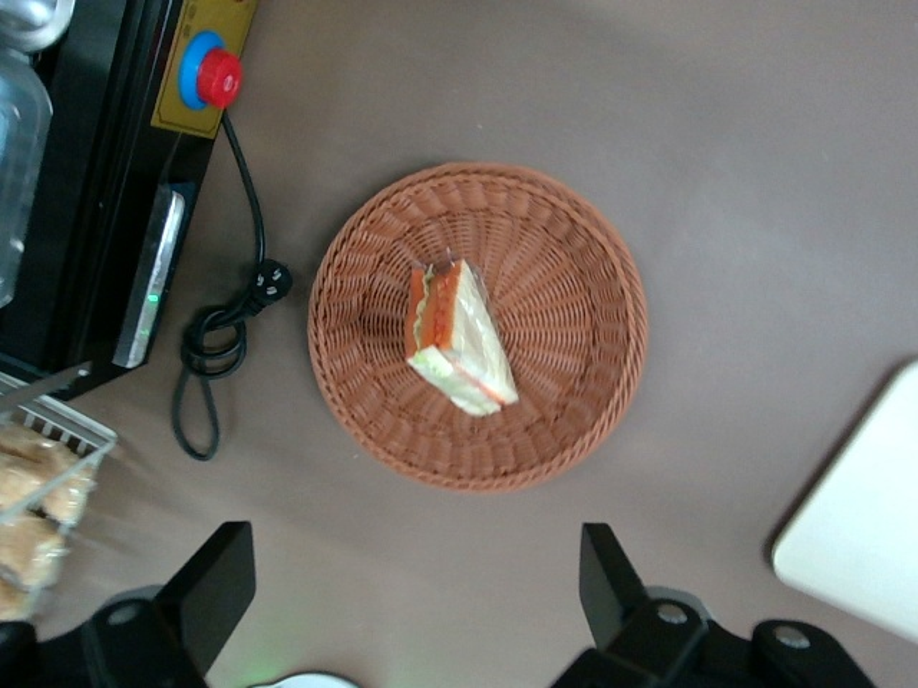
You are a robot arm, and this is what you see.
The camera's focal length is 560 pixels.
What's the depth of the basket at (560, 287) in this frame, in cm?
50.2 cm.

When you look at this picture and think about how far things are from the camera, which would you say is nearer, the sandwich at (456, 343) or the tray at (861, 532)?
The sandwich.

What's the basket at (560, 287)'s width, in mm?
291 mm.

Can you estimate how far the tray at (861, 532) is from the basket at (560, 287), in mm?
408 mm.

